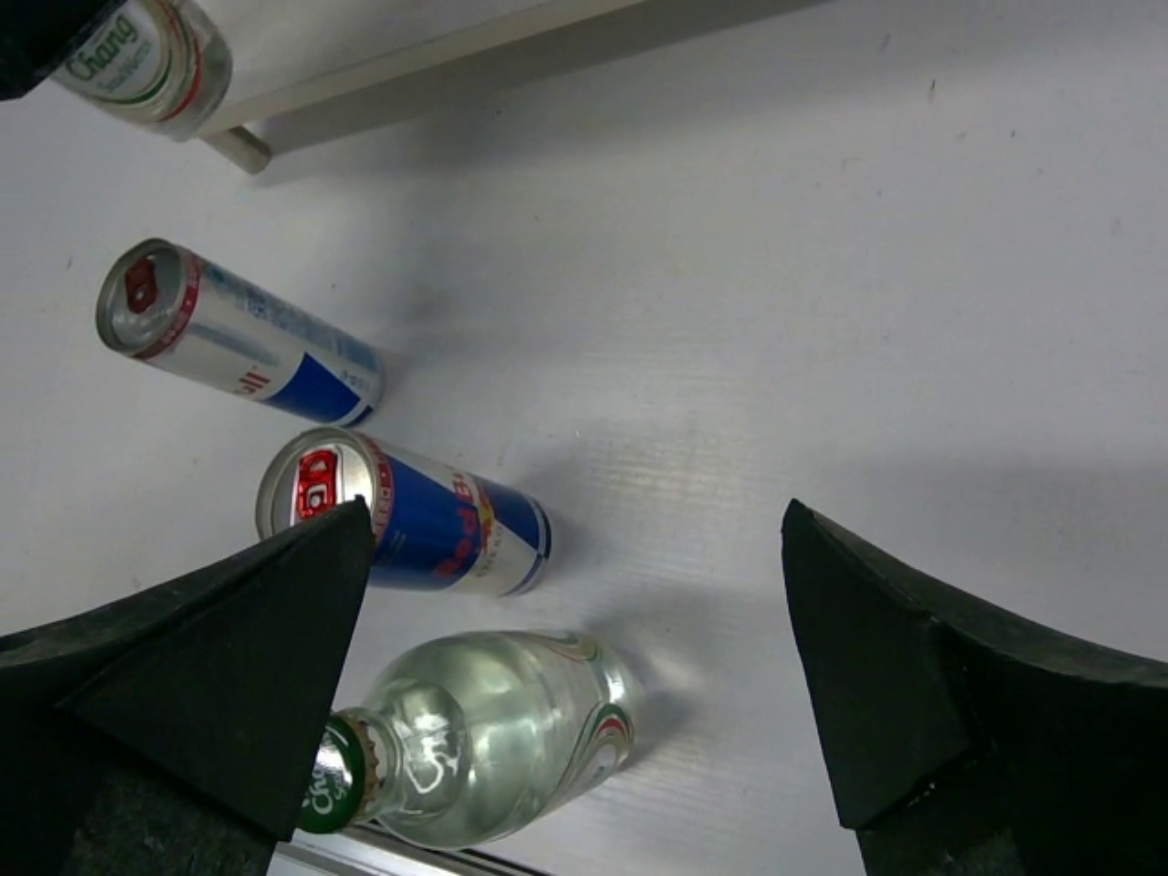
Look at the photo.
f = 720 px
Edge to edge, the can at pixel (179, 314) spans 0.049m.
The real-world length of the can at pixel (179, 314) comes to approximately 0.137m.
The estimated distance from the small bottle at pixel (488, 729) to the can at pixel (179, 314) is 0.210m.
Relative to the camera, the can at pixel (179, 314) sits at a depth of 0.289m.
